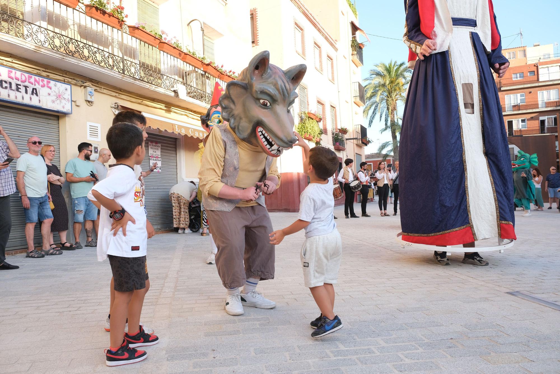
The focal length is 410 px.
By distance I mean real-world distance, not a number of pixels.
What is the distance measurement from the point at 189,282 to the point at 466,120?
12.4 feet

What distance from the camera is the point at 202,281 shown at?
15.5 ft

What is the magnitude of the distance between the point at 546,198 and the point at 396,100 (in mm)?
15648

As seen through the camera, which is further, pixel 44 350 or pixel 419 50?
pixel 419 50

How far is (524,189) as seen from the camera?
1258 cm

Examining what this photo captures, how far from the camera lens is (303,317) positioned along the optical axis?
10.6 ft

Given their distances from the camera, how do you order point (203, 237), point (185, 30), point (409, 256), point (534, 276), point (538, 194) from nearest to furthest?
1. point (534, 276)
2. point (409, 256)
3. point (203, 237)
4. point (185, 30)
5. point (538, 194)

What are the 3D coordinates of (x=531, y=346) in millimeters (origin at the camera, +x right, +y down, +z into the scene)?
(1512, 959, 2473)

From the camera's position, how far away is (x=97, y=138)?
927 centimetres

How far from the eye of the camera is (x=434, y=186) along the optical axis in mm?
4895

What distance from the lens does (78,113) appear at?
884 cm

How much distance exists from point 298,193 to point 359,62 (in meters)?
17.1

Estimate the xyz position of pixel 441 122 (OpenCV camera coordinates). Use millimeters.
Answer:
(1924, -764, 4918)

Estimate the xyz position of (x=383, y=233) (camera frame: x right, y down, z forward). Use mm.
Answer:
(2271, 1014, 9016)

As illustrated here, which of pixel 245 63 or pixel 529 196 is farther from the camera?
pixel 245 63

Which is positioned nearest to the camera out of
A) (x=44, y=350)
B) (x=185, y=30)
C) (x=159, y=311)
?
(x=44, y=350)

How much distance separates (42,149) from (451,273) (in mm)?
7206

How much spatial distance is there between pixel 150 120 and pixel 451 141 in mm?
7622

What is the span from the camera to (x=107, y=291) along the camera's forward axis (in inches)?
169

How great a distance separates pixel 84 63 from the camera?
8.40 metres

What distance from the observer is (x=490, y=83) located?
514 cm

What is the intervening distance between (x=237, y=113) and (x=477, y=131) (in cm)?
321

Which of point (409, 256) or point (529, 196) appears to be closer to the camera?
point (409, 256)
